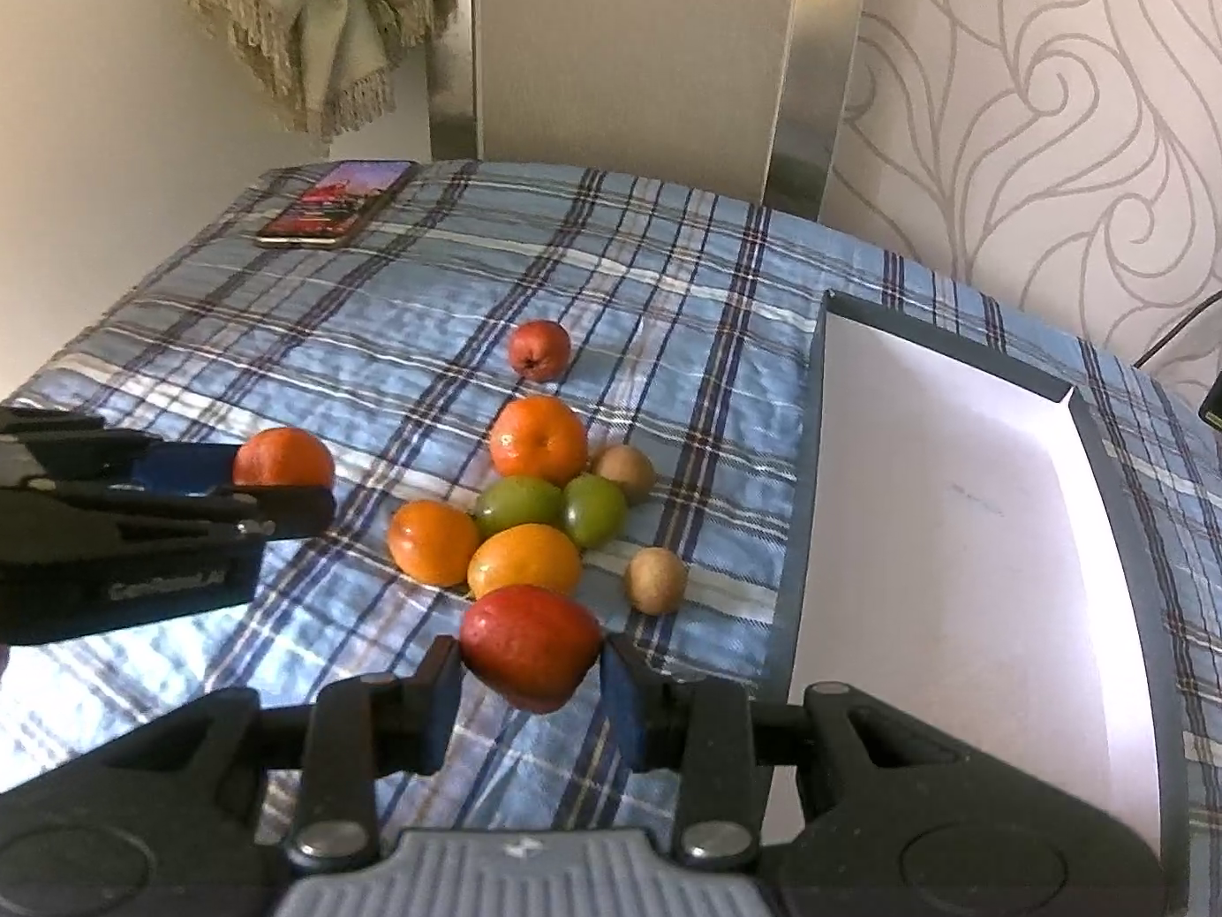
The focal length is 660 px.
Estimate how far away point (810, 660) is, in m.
0.215
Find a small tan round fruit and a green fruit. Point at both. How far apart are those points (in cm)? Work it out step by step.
Small tan round fruit: at (655, 579), depth ~ 22.5 cm
Green fruit: at (596, 507), depth ~ 24.4 cm
Gap across the image ~ 3.1 cm
Depth gap = 24.4 - 22.5 = 1.9 cm
Straight-line distance = sqrt(gap across the image**2 + depth gap**2) = sqrt(3.1**2 + 1.9**2) = 3.6 cm
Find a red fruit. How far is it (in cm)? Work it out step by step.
Pixel: (532, 642)
Edges: (472, 605), (581, 679)
Size in pixels = sqrt((581 - 472)**2 + (679 - 605)**2) = 132 px
Actual size ~ 2.9 cm
Depth = focal length * actual size / size in pixels = 660 * 2.9 / 132 = 14.5 cm
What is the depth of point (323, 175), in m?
0.524
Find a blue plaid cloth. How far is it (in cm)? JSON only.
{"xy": [684, 295], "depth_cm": 38.9}
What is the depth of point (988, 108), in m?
0.393
